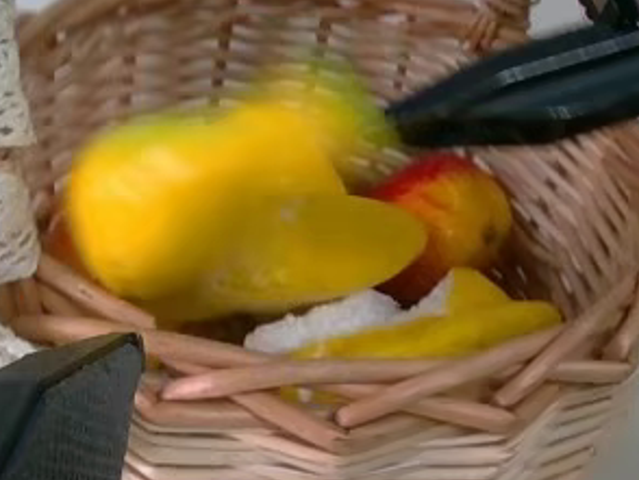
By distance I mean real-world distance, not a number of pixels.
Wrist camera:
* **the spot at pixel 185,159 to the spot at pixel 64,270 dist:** 0.04 metres
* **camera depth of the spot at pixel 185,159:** 0.19 metres
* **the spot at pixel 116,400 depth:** 0.10 metres
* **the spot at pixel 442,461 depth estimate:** 0.17 metres
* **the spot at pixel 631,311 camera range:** 0.18 metres
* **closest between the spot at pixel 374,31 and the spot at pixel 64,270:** The spot at pixel 64,270
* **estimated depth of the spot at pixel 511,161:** 0.29 metres
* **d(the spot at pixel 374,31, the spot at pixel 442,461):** 0.18 metres
